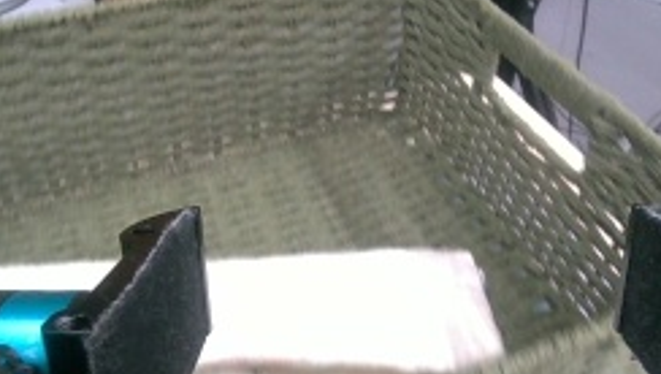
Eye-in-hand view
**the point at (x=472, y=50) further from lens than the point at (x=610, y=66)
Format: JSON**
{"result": false}

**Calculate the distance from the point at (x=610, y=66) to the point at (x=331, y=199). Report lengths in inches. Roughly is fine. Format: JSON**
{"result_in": 65}

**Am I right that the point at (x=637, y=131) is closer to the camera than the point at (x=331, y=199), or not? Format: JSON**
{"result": true}

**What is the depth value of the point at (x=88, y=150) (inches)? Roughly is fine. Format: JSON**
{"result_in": 14}

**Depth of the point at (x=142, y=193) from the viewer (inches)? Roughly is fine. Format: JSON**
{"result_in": 15}

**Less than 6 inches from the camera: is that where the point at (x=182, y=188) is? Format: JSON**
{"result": false}

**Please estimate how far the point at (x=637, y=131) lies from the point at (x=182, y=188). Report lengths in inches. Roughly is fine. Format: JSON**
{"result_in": 10}

